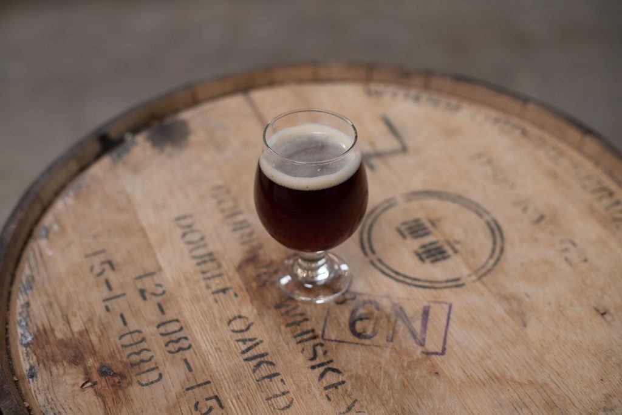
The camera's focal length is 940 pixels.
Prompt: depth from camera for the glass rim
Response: That's 66.3 cm.

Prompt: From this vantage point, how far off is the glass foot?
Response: About 74.2 cm.

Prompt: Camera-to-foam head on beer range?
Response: It's 69.4 cm away.

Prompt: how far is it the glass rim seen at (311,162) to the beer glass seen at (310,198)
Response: My estimate is 2.5 cm.

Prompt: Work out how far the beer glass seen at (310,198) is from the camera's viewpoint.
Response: About 66.6 cm from the camera.

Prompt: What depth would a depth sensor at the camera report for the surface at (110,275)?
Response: It's roughly 74.1 cm from the lens.

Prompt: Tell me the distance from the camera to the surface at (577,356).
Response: About 67.9 cm from the camera.

